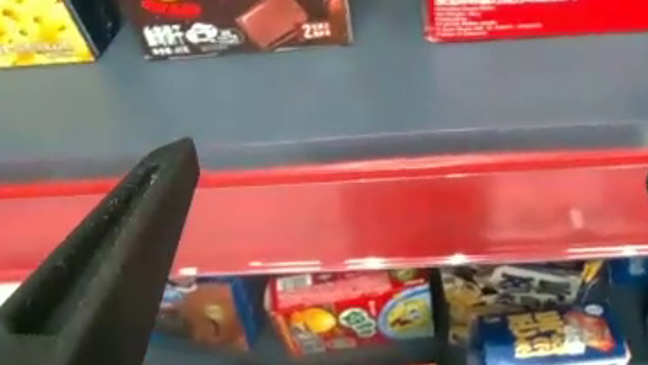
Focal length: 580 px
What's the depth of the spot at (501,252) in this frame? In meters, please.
0.220 meters
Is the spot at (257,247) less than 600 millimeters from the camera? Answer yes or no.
yes
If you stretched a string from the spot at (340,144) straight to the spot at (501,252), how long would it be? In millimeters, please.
75 millimeters
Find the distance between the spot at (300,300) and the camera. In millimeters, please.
542 millimeters
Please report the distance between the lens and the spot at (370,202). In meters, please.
0.219 meters
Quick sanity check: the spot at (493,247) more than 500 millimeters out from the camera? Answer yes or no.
no
